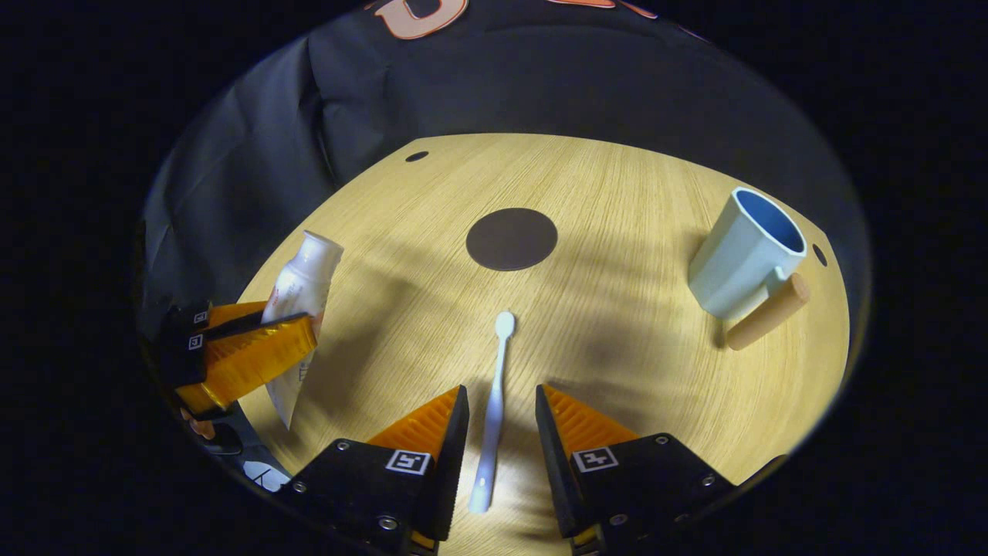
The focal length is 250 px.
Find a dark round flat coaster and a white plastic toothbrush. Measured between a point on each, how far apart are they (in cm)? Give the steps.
Dark round flat coaster: at (510, 239), depth ≈ 24.2 cm
White plastic toothbrush: at (494, 394), depth ≈ 15.2 cm
Gap in the image plane ≈ 13.7 cm
Depth gap = 24.2 − 15.2 = 9.0 cm
Straight-line distance = √(gap in the image plane² + depth gap²) = √(13.7² + 9.0²) = 16.4 cm
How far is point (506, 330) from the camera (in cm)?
17.9
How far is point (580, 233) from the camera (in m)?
0.232
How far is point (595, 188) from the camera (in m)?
0.279
